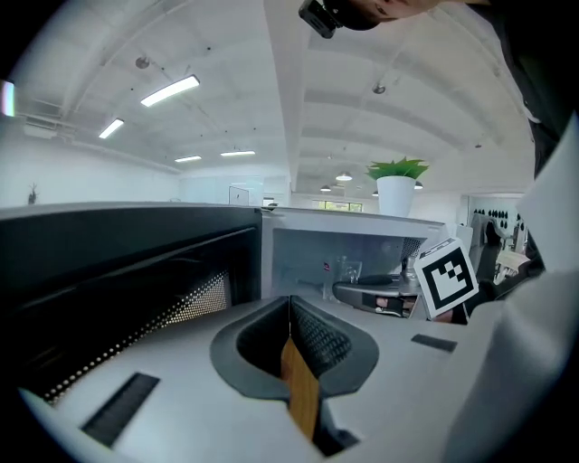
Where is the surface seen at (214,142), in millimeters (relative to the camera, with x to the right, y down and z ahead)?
(-3159, -3724, 4807)

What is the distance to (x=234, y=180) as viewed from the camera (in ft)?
18.97

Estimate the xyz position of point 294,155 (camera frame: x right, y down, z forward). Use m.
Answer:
(0.111, -1.707, 2.881)

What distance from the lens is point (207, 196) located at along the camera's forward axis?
18.637ft

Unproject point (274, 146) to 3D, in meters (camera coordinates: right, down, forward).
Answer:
(-0.631, -3.556, 5.238)

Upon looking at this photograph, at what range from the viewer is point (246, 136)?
14.972 feet

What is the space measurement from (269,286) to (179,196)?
774.3 centimetres

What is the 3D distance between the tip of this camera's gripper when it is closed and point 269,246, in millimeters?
112

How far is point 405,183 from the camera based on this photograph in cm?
27.2

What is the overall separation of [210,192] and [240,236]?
269.02 inches

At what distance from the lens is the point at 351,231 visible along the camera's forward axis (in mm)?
196

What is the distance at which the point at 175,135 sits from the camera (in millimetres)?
3595

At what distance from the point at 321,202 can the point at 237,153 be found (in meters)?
5.14

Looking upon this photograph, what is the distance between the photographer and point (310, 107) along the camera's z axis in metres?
2.90

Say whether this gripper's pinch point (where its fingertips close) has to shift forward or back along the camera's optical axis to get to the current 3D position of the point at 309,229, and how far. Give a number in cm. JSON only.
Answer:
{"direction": "forward", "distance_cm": 9.0}

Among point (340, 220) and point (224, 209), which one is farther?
point (340, 220)

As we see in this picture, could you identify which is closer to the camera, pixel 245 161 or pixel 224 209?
pixel 224 209

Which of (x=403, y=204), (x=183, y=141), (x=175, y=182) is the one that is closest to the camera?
(x=403, y=204)

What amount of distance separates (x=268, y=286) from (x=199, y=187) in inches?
280.96

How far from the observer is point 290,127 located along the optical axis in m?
1.72

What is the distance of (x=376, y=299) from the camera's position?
0.480 feet

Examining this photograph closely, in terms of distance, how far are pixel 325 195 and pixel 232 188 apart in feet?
16.44

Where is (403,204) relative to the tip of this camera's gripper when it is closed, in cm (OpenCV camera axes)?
(28.8, -11.9, 18.3)

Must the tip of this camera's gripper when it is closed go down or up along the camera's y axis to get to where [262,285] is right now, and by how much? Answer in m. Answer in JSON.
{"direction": "down", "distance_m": 0.037}

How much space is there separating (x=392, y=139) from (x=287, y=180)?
14.762ft

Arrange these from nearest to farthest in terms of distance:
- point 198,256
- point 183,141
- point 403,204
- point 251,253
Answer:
point 198,256
point 251,253
point 403,204
point 183,141

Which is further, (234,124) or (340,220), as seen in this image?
(234,124)
